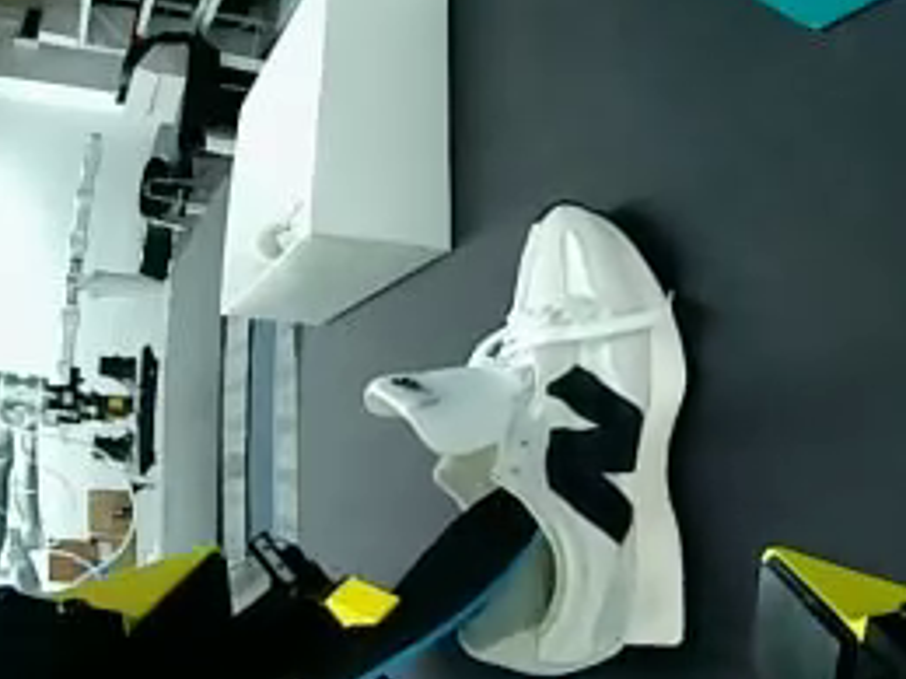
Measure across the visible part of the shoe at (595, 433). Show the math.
Physical size: about 14.8 cm
Edge pixels: (448, 492), (682, 399)
Size in pixels = sqrt((682 - 448)^2 + (492 - 399)^2) = 252 px
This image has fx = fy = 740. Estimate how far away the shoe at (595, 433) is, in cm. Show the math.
Depth = focal length * physical size / size in pixels = 740 * 14.8 / 252 = 43.5 cm
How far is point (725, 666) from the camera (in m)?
0.366
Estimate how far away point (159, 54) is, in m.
3.524
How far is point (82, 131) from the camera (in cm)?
441.8
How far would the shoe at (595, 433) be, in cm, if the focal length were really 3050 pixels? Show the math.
Depth = focal length * physical size / size in pixels = 3050 * 14.8 / 252 = 179.1 cm
